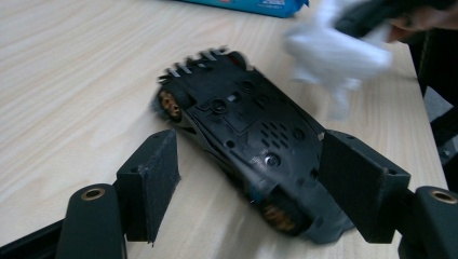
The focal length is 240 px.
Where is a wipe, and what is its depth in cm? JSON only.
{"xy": [339, 59], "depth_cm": 11.5}
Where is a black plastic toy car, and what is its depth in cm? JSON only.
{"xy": [255, 132], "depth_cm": 12.2}
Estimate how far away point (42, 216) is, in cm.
11.9
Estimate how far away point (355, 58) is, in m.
0.114
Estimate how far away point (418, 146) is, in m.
0.210
